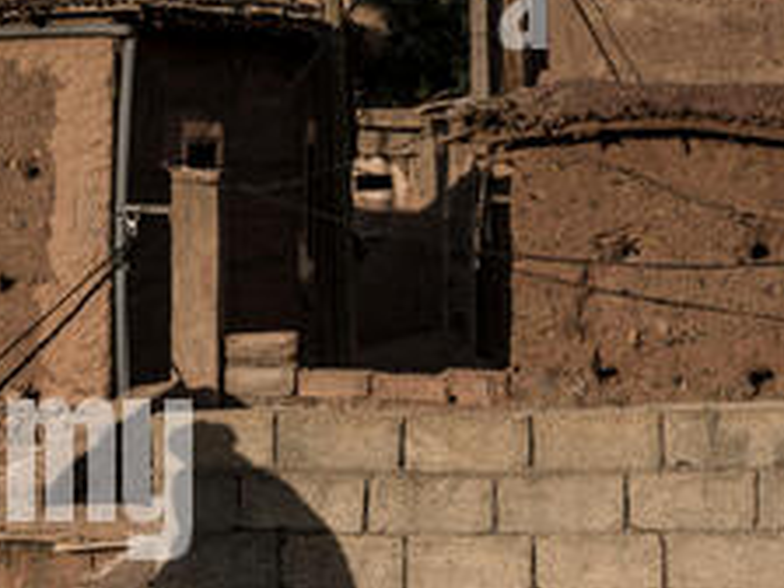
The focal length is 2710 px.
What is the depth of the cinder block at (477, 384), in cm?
1650.0
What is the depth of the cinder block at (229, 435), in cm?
1135.9
